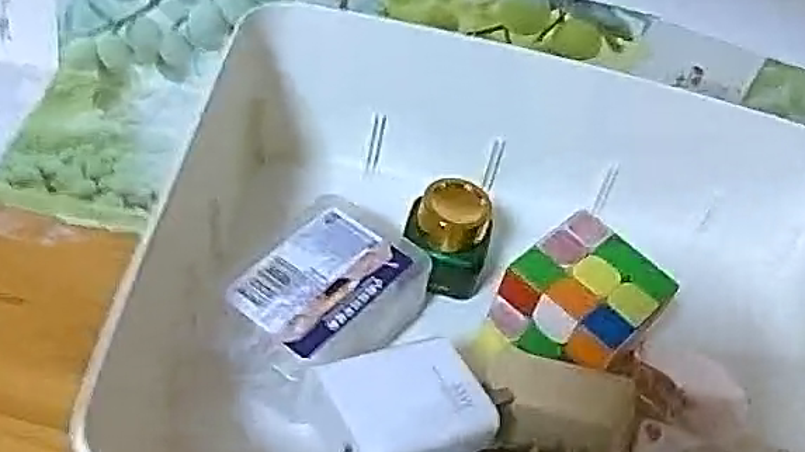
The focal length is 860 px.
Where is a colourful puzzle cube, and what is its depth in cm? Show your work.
Location: (582, 289)
Endpoints: (515, 257), (628, 345)
Size in pixels = sqrt((628 - 515)^2 + (345 - 257)^2) = 143 px
Real size ≈ 5.6 cm
Distance = focal length * real size / size in pixels = 860 * 5.6 / 143 = 33.7 cm
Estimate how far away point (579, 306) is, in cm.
32.4
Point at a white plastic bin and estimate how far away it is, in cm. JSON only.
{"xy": [793, 271], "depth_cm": 42.0}
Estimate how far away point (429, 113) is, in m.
0.401
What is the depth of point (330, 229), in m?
0.358
